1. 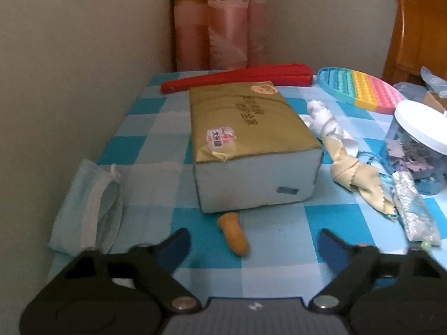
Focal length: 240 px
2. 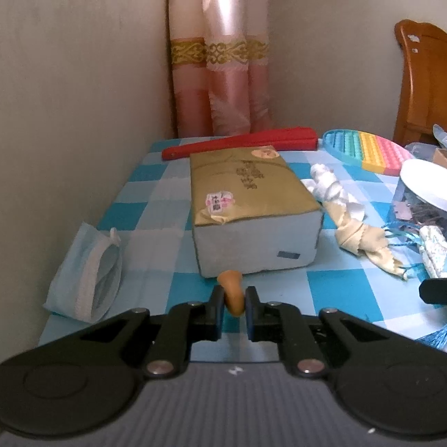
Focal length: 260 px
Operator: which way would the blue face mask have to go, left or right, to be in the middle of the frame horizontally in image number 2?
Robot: right
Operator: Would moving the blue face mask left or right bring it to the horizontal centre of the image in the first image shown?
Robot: right
